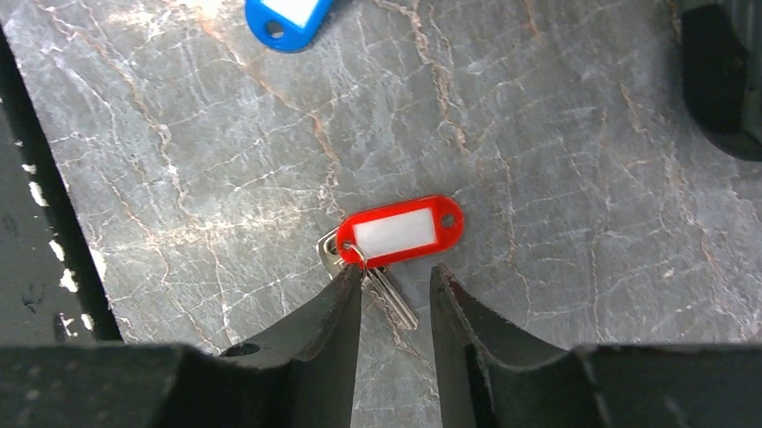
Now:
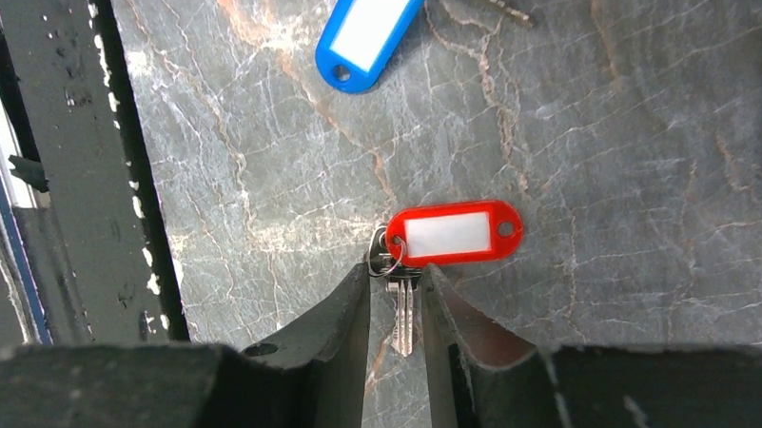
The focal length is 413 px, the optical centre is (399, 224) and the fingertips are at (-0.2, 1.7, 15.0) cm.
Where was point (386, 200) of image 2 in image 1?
[329, 164]
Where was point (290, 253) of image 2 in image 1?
[231, 228]
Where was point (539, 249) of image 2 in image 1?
[480, 200]
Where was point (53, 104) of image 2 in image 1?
out of view
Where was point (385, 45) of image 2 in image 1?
out of view
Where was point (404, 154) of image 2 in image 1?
[344, 115]
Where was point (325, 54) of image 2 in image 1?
[256, 8]
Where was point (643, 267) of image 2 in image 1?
[570, 208]
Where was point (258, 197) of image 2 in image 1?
[188, 171]
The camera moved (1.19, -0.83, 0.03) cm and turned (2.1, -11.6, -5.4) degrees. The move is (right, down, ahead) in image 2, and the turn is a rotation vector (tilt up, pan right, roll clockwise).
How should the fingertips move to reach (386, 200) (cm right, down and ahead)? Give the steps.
Same point in image 1: (329, 164)
Lens distortion: small
Without the rotation = (329, 164) rotated by (-2.1, 11.6, 5.4) degrees = (418, 178)
Parallax in x = 418 − 386 = 32 px
Pixels from centre = 418 − 399 = 19 px
Depth = (focal length × move right − pixels from centre × move ahead) / parallax = (413 × 1.19 − 19 × 0.03) / 32 = (491.47 − 0.57) / 32 = 490.9 / 32 = 15.3 cm
Right of the camera = (x − centre x) × depth / focal length = (386 − 399) × 15.3 / 413 = -0.5 cm
Down from the camera = (y − centre y) × depth / focal length = (200 − 224) × 15.3 / 413 = -0.9 cm
Offset = (right, down, depth) − fingertips = (-0.5, -0.9, 15.3) − (-0.2, 1.7, 15.0) = (-0.3, -2.6, 0.3) cm
Between the fingers? no
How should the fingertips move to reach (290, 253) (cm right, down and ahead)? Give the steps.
Same point in image 1: (231, 228)
Lens distortion: small
Without the rotation = (231, 228) rotated by (-2.1, 11.6, 5.4) degrees = (322, 231)
Parallax in x = 322 − 290 = 32 px
Pixels from centre = 322 − 399 = -77 px
Depth = (focal length × move right − pixels from centre × move ahead) / parallax = (413 × 1.19 − (-77) × 0.03) / 32 = (491.47 − (-2.31)) / 32 = 493.78 / 32 = 15.4 cm
Right of the camera = (x − centre x) × depth / focal length = (290 − 399) × 15.4 / 413 = -4.1 cm
Down from the camera = (y − centre y) × depth / focal length = (253 − 224) × 15.4 / 413 = 1.1 cm
Offset = (right, down, depth) − fingertips = (-4.1, 1.1, 15.4) − (-0.2, 1.7, 15.0) = (-3.9, -0.6, 0.4) cm
Between the fingers? maybe
